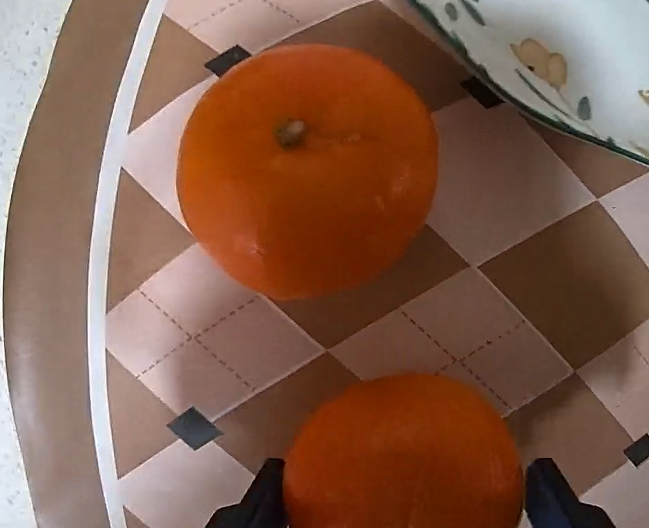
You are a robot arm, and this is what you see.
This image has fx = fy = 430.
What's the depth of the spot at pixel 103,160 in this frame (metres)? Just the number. 0.132
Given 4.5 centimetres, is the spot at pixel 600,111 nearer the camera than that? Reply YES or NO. NO
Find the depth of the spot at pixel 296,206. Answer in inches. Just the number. 3.2
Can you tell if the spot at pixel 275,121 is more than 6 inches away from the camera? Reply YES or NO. NO
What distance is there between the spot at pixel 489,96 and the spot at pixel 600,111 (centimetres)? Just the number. 3.7
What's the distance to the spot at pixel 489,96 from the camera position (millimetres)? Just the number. 125
